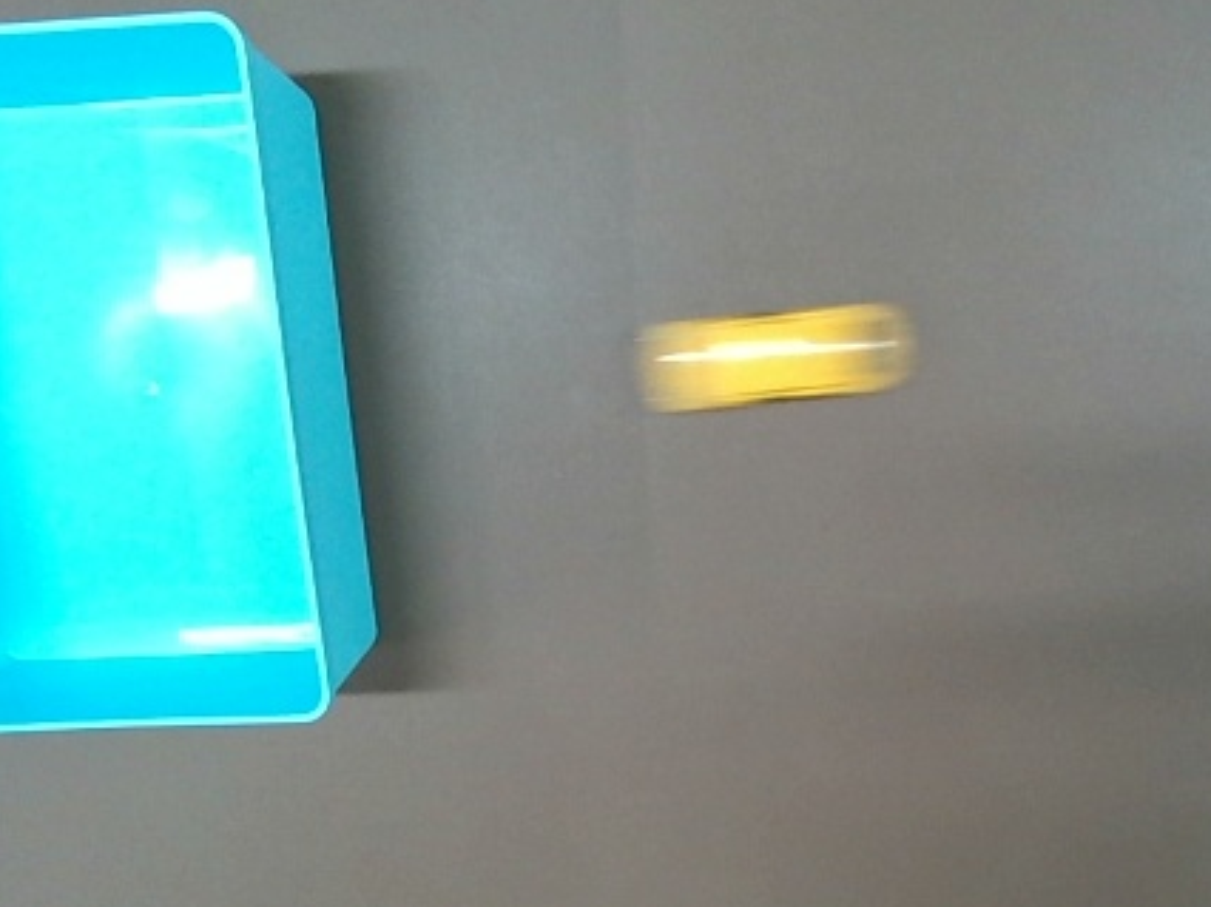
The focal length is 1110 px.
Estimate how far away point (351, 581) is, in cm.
58.5
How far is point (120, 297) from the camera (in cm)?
59.0
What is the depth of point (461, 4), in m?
0.553
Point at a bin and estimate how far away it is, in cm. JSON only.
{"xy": [319, 331], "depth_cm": 56.0}
